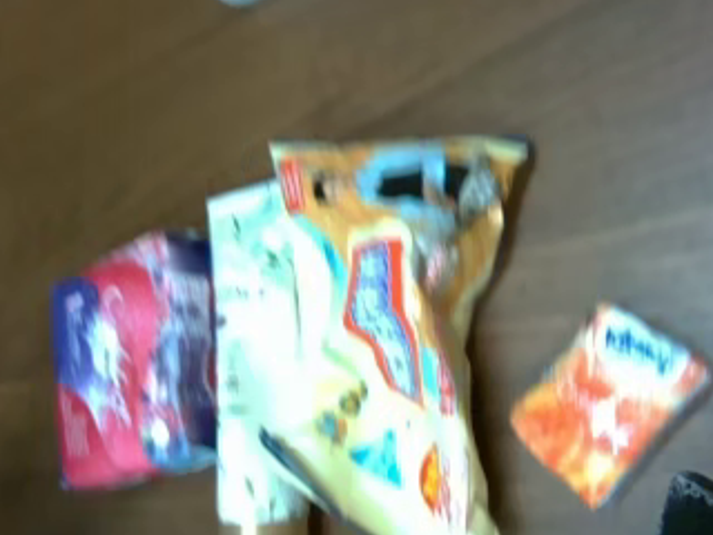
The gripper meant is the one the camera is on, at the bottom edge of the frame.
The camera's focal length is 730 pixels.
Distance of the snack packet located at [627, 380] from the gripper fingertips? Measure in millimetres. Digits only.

241

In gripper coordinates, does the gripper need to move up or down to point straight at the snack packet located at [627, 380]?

down

